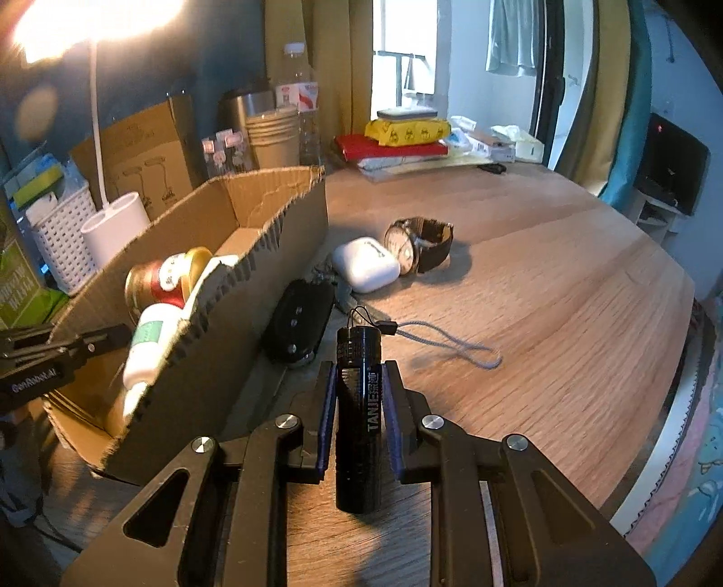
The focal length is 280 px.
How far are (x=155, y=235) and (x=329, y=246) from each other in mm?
164

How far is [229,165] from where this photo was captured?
29.6 centimetres

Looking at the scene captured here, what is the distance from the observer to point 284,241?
0.181 metres

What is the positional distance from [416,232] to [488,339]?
0.128m

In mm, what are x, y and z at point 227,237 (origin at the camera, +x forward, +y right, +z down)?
(276, -141, -64)

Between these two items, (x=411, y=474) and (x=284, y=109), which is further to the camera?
(x=284, y=109)

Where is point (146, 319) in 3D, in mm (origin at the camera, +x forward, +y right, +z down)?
(133, -127, 14)

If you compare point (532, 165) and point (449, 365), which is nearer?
point (449, 365)

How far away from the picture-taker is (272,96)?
326 millimetres

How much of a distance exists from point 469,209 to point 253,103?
0.334 metres

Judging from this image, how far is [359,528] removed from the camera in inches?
3.91

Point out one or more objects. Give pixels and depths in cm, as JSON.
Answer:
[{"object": "cardboard box", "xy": [253, 253], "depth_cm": 14.4}, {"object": "black flashlight", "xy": [359, 407], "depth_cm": 10.6}]

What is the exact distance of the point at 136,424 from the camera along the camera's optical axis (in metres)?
0.071

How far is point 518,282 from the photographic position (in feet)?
0.712

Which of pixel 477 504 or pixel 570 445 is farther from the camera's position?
pixel 570 445

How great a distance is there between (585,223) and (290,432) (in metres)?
0.442

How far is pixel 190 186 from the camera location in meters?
0.297

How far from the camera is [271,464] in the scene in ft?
0.198
